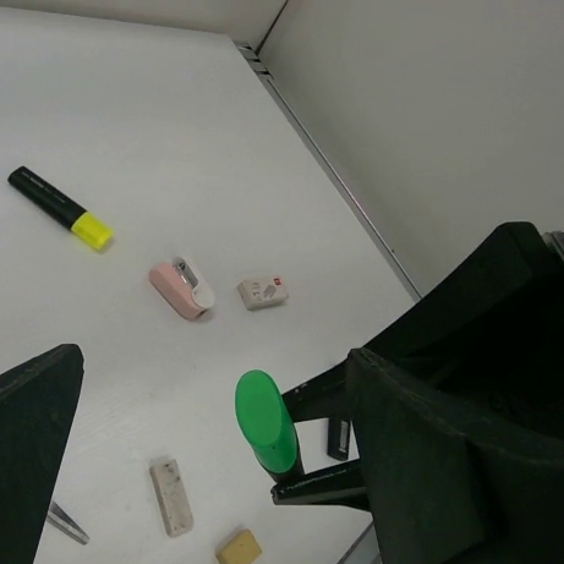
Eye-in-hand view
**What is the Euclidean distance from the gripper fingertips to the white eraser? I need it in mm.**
376mm in a straight line.

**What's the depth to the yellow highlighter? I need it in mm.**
Approximately 441mm.

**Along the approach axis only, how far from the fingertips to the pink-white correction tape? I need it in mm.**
Roughly 216mm ahead of the tips.

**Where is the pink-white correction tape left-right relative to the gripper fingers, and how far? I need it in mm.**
Estimate: 41mm left.

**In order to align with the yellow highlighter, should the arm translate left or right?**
left

